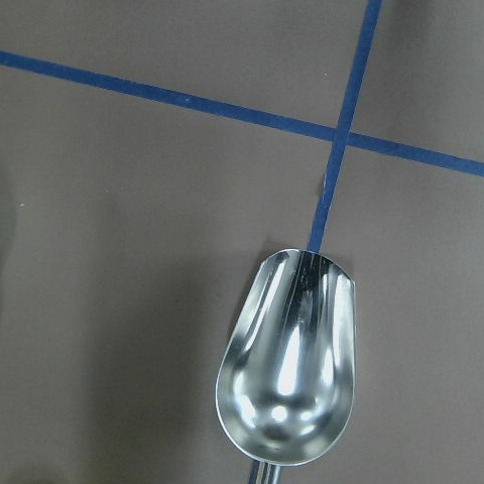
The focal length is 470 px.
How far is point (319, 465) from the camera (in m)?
0.367
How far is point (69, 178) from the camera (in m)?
0.354
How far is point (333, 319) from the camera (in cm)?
34.0
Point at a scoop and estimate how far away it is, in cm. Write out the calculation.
Location: (284, 378)
Endpoints: (285, 250), (285, 465)
Size in the image = 465 − 250 = 215 px
Physical size ≈ 15.1 cm
Distance = focal length × physical size / size in the image = 470 × 15.1 / 215 = 33.0 cm
